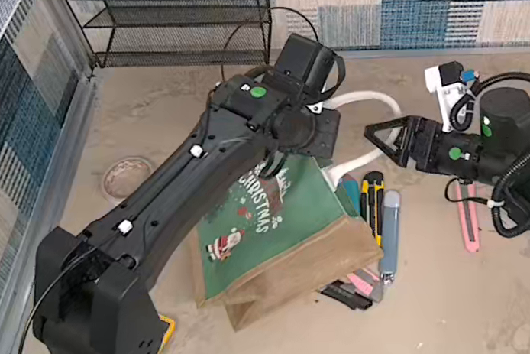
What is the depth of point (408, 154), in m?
0.73
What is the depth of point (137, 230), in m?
0.48
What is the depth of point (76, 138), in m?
1.13
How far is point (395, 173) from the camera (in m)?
1.05
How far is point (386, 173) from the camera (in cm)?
104.2
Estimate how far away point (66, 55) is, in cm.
120.7
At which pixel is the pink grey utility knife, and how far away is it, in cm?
(374, 288), 89.9 cm
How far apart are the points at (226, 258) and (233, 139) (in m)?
0.35
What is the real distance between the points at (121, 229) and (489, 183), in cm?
43.2
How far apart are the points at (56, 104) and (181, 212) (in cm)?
79.8
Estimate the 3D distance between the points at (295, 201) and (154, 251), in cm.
37.2
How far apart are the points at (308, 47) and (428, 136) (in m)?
0.20
